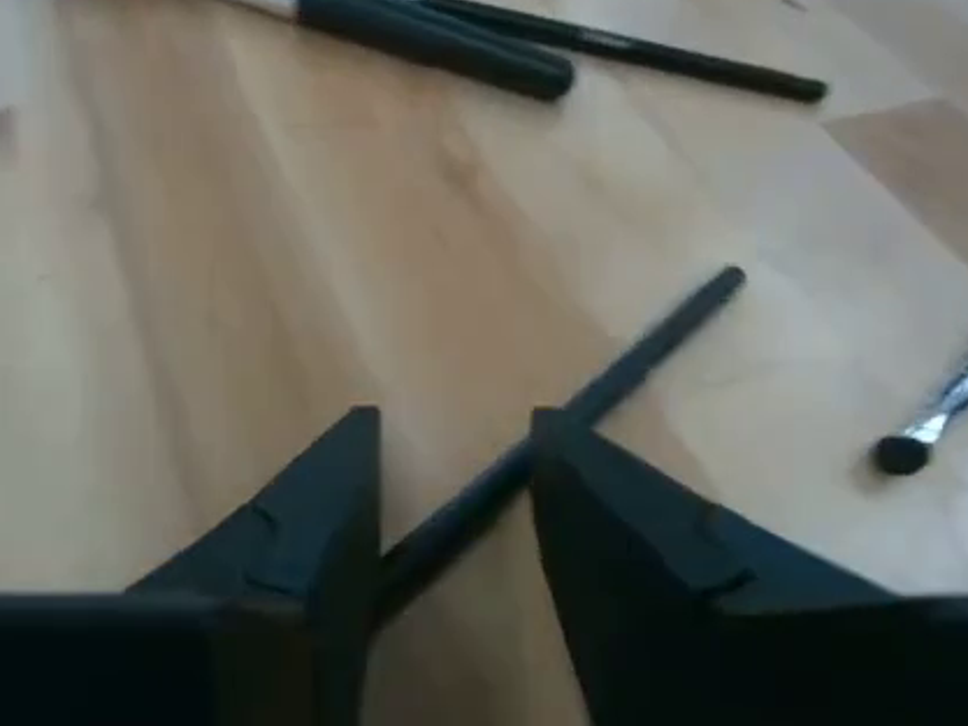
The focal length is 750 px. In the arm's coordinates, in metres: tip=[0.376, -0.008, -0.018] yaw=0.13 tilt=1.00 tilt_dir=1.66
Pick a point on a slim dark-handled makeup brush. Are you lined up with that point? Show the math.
Slim dark-handled makeup brush: at (630, 376)
Spot straight below the gripper: (459, 446)
Offset right in the image ≈ 0.027 m
Offset up in the image ≈ 0.012 m
Image right, in the arm's axes = (cos(yaw), sin(yaw)) = (cos(0.13), sin(0.13)) = (0.992, 0.130)
Image up, in the arm's axes = (-sin(yaw), cos(yaw)) = (-0.130, 0.992)
Move = offset right · image right + offset up · image up = 0.027 · (0.992, 0.130) + 0.012 · (-0.130, 0.992) = (0.025, 0.015) m
New position = tip + move = (0.376, -0.008) + (0.025, 0.015) = (0.401, 0.007) m
Length of the move = √(0.025² + 0.015²) = 0.029 m
Lined up (within 0.02 m)? 0.029 ≥ 0.02, so no
